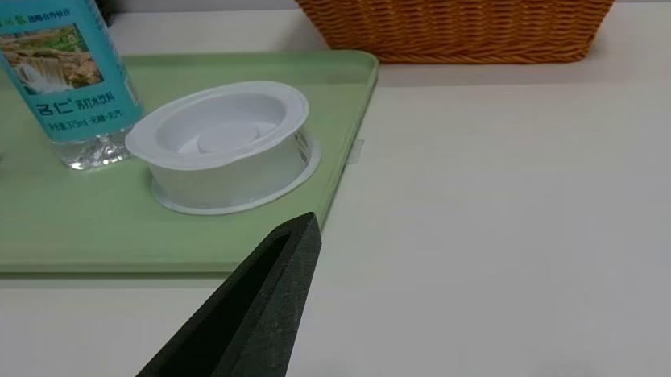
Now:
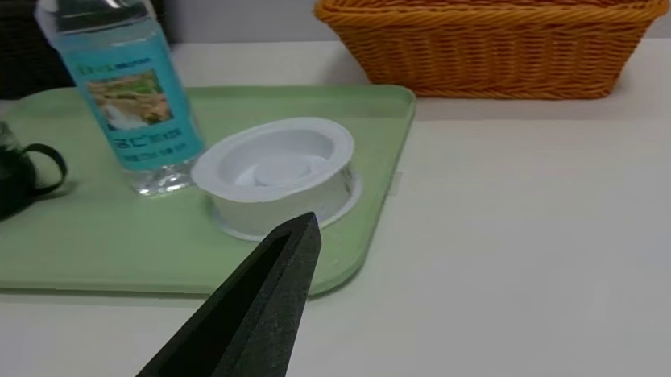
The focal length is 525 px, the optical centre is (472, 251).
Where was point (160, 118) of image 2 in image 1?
[88, 80]
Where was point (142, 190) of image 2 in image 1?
[75, 164]
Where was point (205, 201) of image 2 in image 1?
[144, 174]
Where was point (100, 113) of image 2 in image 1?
[14, 74]
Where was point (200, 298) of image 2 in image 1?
[136, 278]
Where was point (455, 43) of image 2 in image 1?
[419, 1]
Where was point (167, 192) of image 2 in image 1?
[103, 166]
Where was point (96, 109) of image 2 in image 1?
[10, 69]
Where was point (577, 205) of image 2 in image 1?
[552, 170]
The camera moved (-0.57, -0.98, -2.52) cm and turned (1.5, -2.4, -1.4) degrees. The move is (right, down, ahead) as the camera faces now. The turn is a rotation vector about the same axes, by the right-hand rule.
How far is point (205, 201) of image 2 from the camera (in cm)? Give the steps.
In image 1: (144, 174)
Lens distortion: small
Corrected for the turn = (144, 174) rotated by (-1.5, 2.4, 1.4) degrees = (177, 182)
Disparity in x = 177 - 205 = -28 px
Pixels from centre = 177 - 472 = -295 px
Depth = (focal length * move right - pixels from centre * move ahead) / disparity = (525 * (-0.57) - (-295) * (-2.52)) / (-28) = (-299.25 - 743.4) / (-28) = -1042.65 / (-28) = 37.2 cm
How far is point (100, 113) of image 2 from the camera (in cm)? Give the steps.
In image 1: (14, 74)
Lens distortion: small
Corrected for the turn = (14, 74) rotated by (-1.5, 2.4, 1.4) degrees = (59, 85)
Disparity in x = 59 - 100 = -41 px
Pixels from centre = 59 - 472 = -413 px
Depth = (focal length * move right - pixels from centre * move ahead) / disparity = (525 * (-0.57) - (-413) * (-2.52)) / (-41) = (-299.25 - 1040.76) / (-41) = -1340.01 / (-41) = 32.7 cm
